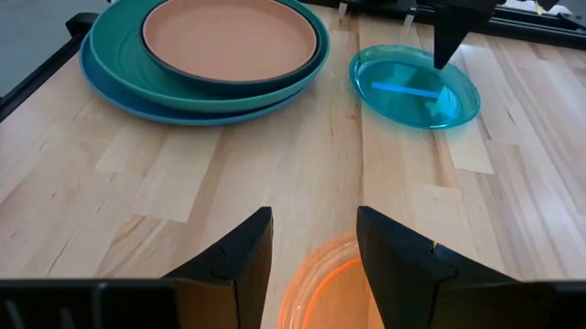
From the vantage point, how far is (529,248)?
247mm

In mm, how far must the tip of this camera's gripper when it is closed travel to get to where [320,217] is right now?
135

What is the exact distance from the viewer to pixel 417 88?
37.2 cm

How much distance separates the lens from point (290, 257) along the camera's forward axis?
218 mm

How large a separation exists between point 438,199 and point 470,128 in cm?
12.3

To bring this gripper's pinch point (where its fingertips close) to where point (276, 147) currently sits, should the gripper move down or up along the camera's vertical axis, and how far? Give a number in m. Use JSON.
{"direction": "up", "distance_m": 0.037}

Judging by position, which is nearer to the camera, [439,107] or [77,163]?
[77,163]

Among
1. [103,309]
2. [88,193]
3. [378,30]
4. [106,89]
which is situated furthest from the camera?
[378,30]

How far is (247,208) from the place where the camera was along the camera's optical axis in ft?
0.78

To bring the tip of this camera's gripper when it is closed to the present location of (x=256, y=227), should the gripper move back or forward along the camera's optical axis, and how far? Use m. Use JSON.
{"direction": "back", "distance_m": 0.024}

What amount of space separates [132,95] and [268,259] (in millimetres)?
250

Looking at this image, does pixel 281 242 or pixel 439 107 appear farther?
pixel 439 107

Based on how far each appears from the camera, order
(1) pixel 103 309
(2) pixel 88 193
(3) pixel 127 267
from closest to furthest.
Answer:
(1) pixel 103 309, (3) pixel 127 267, (2) pixel 88 193

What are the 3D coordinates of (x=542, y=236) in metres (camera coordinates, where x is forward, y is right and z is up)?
(0.256, 0.219, -0.060)

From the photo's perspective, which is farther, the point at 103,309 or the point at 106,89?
the point at 106,89

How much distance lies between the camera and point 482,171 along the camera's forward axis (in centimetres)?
29.6

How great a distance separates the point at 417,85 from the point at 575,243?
0.23 meters

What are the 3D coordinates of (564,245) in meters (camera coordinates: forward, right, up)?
(0.253, 0.235, -0.067)

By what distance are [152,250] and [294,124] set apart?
17.4 cm

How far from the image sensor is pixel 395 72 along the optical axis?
387 millimetres

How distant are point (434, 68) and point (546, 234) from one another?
242 mm

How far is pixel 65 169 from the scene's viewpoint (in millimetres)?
241

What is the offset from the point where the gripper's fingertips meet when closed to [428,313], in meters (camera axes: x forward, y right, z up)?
(-0.046, 0.019, -0.013)

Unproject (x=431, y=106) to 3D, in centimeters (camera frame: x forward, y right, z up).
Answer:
(35.1, 16.7, 7.2)

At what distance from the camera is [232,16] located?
360 millimetres

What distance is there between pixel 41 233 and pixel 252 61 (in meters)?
0.24

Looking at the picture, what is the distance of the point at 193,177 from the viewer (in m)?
0.25
